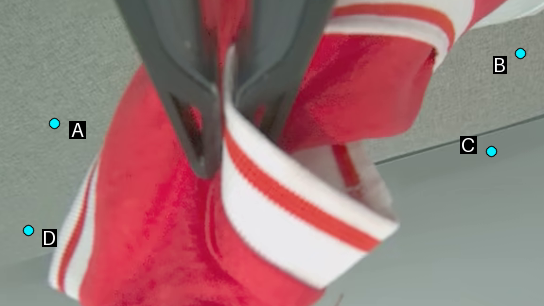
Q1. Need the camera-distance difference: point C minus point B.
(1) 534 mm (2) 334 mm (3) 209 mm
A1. (2) 334 mm

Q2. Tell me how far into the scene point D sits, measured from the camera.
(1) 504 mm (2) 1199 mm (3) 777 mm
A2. (1) 504 mm

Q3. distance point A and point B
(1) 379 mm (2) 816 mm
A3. (1) 379 mm

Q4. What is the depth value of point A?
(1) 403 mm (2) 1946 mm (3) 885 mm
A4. (1) 403 mm

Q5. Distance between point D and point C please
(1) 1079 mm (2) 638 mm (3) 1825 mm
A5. (2) 638 mm

